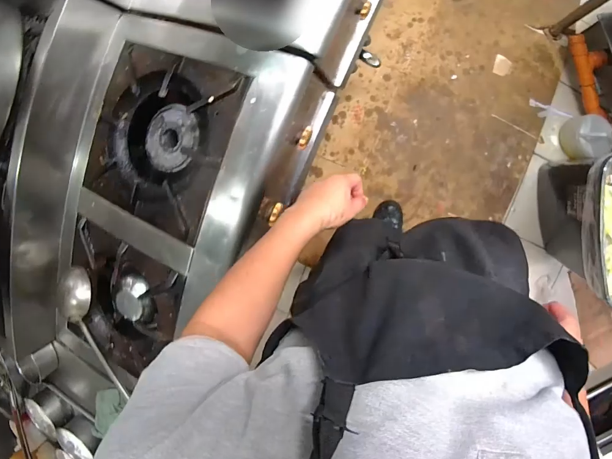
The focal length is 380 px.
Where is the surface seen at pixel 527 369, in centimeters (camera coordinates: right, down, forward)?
(18.0, 11.8, 25.6)

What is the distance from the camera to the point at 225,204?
61.5cm

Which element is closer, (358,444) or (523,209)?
(358,444)

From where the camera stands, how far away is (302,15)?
21.10 inches

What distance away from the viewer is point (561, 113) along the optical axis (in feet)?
3.44

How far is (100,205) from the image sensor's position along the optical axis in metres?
0.66

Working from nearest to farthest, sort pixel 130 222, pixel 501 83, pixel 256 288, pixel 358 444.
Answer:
pixel 358 444 → pixel 256 288 → pixel 130 222 → pixel 501 83

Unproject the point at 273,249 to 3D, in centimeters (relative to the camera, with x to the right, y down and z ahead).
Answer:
(-3.9, 2.4, 45.1)

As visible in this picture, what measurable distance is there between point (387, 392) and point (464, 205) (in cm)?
114.0

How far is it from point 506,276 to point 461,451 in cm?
48.6

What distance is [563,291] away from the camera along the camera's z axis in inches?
44.95

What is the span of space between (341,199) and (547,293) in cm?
107.8

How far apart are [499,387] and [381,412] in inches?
4.45

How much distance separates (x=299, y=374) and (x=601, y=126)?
3.910 feet

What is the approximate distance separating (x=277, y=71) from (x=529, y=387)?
54.0 cm

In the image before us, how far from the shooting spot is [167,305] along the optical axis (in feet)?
2.18

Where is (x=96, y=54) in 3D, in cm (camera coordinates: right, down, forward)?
(-41.4, -33.0, 58.7)

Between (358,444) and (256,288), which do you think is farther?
(256,288)

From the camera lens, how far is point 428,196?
1.25 meters

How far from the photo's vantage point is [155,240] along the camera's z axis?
0.64 metres

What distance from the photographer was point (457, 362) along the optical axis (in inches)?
8.94

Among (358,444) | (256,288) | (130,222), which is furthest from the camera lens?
(130,222)

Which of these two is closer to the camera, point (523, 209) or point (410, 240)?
point (410, 240)
